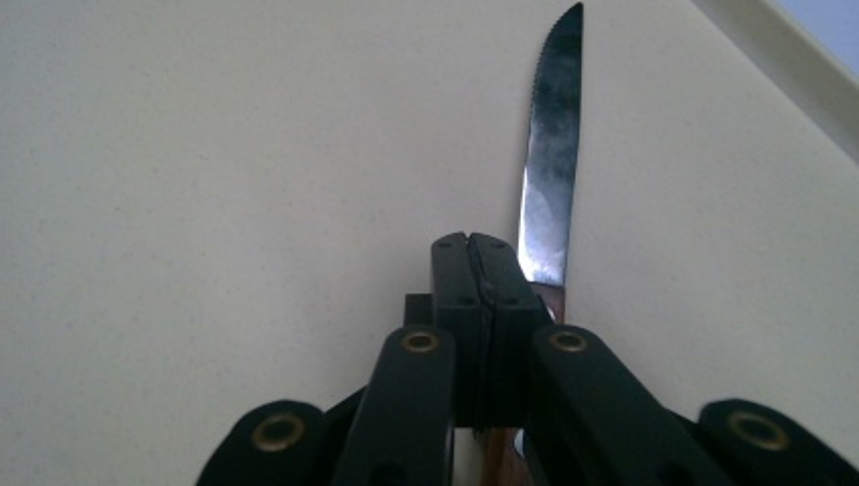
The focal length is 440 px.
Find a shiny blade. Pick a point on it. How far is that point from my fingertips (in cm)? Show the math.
Where the fingertips would meet: pixel (463, 268), depth: about 11.2 cm
Shiny blade: pixel (556, 104), depth: about 13.7 cm
Ahead = object depth - fingertip depth = 13.7 - 11.2 = 2.5 cm
Right of the fingertips: about 3.1 cm
Down from the fingertips: about -5.0 cm
Total distance = sqrt(ahead^2 + right^2 + down^2) = sqrt(2.5^2 + 3.1^2 + (-5.0)^2) = 6.4 cm
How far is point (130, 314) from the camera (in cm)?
10.4
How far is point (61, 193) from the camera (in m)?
0.115
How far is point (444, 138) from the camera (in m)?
0.130
